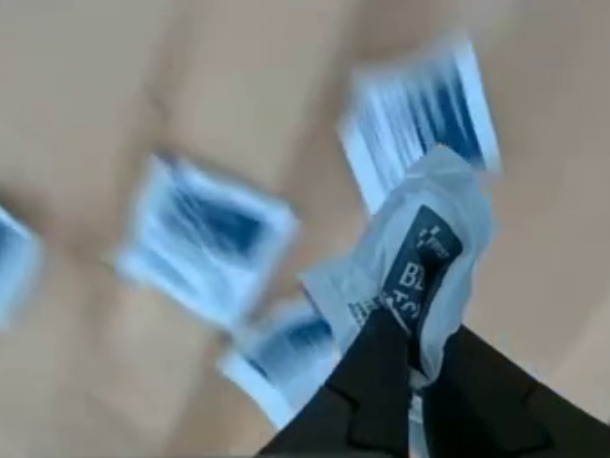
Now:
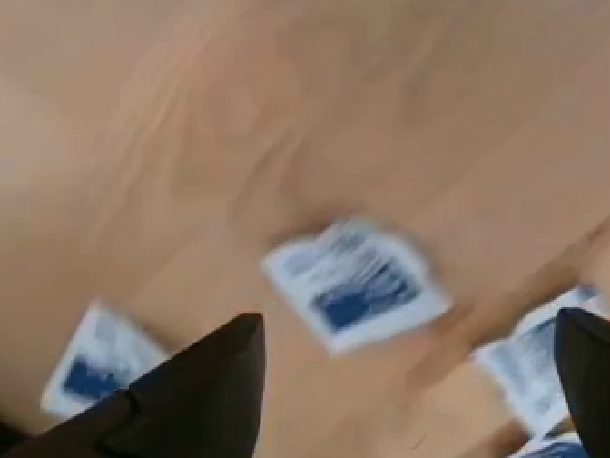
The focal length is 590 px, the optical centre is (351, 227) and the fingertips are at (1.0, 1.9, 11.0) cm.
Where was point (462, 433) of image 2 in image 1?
[175, 354]
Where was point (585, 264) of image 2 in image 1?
[156, 127]
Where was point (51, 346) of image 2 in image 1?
out of view
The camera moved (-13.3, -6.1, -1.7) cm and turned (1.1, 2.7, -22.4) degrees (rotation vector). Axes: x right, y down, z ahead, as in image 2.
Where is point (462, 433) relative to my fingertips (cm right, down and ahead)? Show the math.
Same point in image 1: (175, 354)
Lens distortion: small
With the camera's turn undone = (175, 354) rotated by (-1.1, -2.7, 22.4) degrees = (106, 284)
Shift in x = 106 - 462 = -356 px
Pixels from centre = 106 - 351 = -245 px
Depth = (focal length × move right - pixels from centre × move ahead) / shift = (590 × (-13.3) - (-245) × (-1.7)) / (-356) = (-7847 - 416.5) / (-356) = -8263.5 / (-356) = 23.2 cm
Right of the camera = (x - centre x) × depth / focal length = (462 - 351) × 23.2 / 590 = 4.4 cm
Down from the camera = (y - centre y) × depth / focal length = (433 - 227) × 23.2 / 590 = 8.1 cm
Offset = (right, down, depth) - fingertips = (4.4, 8.1, 23.2) - (1.0, 1.9, 11.0) = (3.4, 6.2, 12.2) cm
Between the fingers? no
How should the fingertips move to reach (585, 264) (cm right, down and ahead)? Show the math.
Same point in image 1: (156, 127)
Lens distortion: small
With the camera's turn undone = (156, 127) rotated by (-1.1, -2.7, 22.4) degrees = (178, 64)
Shift in x = 178 - 585 = -407 px
Pixels from centre = 178 - 351 = -173 px
Depth = (focal length × move right - pixels from centre × move ahead) / shift = (590 × (-13.3) - (-173) × (-1.7)) / (-407) = (-7847 - 294.1) / (-407) = -8141.1 / (-407) = 20.0 cm
Right of the camera = (x - centre x) × depth / focal length = (585 - 351) × 20.0 / 590 = 7.9 cm
Down from the camera = (y - centre y) × depth / focal length = (264 - 227) × 20.0 / 590 = 1.3 cm
Offset = (right, down, depth) - fingertips = (7.9, 1.3, 20.0) - (1.0, 1.9, 11.0) = (6.9, -0.6, 9.0) cm
Between the fingers? no
